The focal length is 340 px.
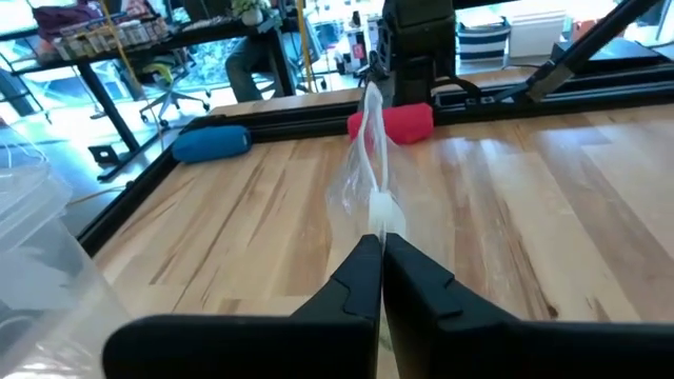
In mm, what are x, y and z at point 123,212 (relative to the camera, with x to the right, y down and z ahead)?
(-276, 25, 431)

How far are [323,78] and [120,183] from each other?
1.904 meters

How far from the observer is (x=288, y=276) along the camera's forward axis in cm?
30.6

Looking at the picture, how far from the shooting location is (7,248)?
0.532ft

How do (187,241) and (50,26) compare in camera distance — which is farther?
(50,26)

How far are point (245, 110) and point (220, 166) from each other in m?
0.193

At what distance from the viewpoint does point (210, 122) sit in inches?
22.70

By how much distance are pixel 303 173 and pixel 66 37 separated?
2136 mm

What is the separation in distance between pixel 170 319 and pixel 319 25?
362.9 cm

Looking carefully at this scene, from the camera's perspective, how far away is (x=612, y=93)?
0.425 m

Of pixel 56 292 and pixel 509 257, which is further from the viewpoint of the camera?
pixel 509 257

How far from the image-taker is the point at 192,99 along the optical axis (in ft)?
10.534

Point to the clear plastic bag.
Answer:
[369,174]

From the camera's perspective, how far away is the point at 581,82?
458 millimetres

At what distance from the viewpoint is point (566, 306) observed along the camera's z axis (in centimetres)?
23.6

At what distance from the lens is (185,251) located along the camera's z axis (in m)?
0.360

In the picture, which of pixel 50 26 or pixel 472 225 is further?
pixel 50 26

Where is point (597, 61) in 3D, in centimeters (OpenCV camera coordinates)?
(36.1, -18.4, 47.2)
